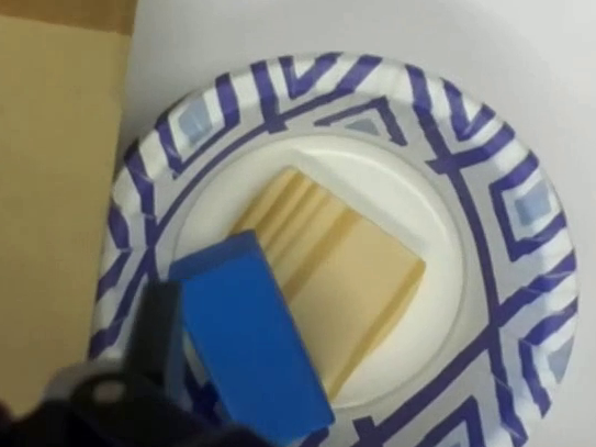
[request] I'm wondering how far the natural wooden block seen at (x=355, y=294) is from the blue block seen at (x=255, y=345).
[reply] Roughly 4.6 cm.
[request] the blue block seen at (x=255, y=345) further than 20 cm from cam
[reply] yes
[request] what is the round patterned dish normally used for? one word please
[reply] food
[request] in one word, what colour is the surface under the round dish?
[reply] white
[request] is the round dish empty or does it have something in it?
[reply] it has something in it.
